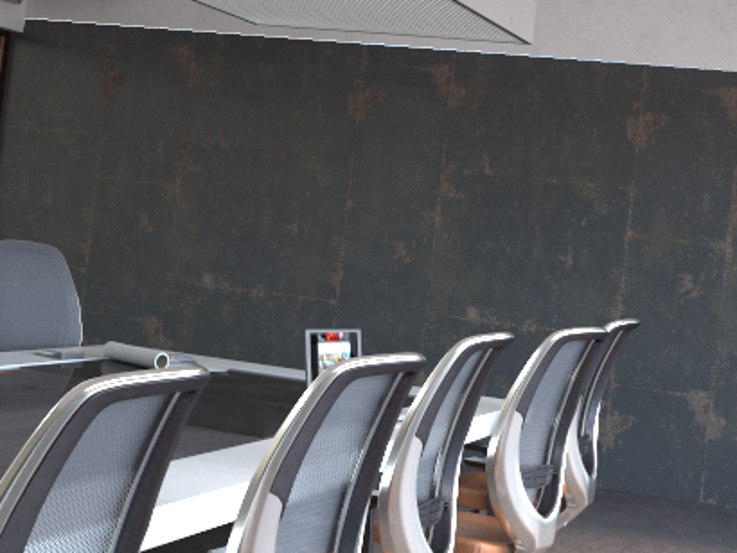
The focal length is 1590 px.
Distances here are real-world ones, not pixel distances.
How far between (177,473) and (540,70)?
6.14 metres

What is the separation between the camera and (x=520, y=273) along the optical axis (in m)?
9.70

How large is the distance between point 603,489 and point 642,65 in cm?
253

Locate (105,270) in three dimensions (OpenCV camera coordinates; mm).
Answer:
(-1742, -47, 10671)

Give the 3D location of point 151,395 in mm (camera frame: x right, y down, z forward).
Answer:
(-319, 175, 2384)

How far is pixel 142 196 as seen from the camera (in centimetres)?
1058

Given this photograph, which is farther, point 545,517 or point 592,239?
point 592,239

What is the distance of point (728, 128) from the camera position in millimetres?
9267

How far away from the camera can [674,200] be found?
9377 millimetres

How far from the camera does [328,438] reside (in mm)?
3266

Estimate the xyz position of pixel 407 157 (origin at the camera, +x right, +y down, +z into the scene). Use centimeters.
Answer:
(24, -75, 995)

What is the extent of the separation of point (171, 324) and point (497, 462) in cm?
581

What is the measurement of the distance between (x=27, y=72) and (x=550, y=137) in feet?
12.1

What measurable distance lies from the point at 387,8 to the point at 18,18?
16.1 feet

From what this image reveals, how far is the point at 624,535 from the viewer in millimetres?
7991

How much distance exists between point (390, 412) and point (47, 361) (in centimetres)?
306

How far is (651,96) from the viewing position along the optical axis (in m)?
9.43

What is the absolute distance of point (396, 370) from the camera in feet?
10.3

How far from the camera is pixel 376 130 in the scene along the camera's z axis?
10019mm

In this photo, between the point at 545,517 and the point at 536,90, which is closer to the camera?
the point at 545,517
